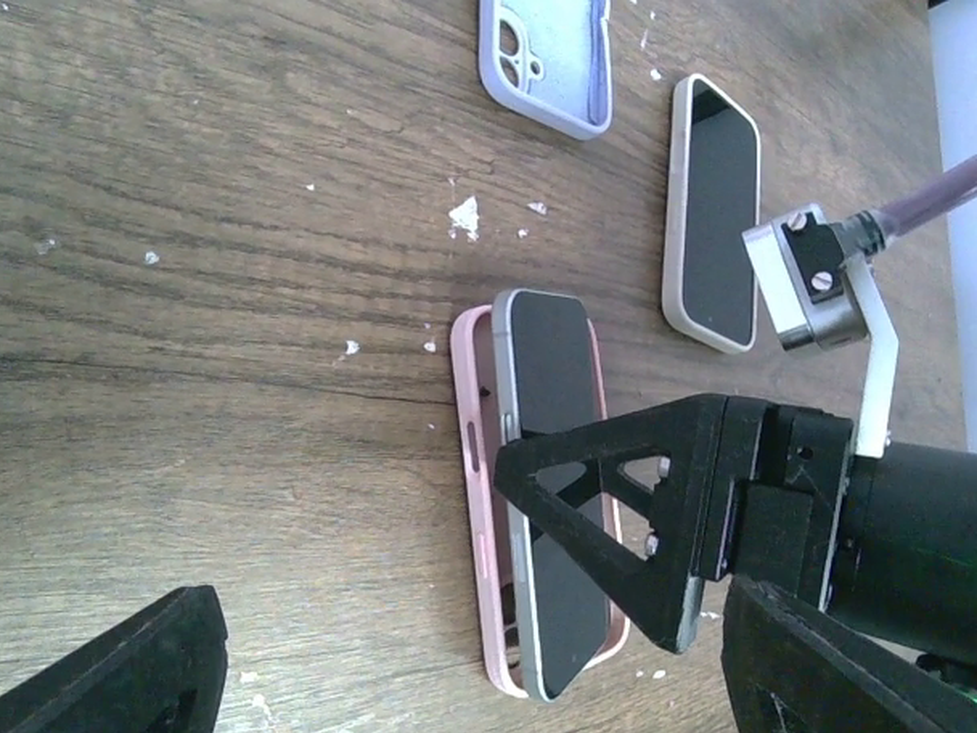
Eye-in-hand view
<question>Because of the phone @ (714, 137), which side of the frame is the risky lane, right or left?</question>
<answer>Right.</answer>
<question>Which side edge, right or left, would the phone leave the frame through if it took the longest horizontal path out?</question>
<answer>Left.</answer>
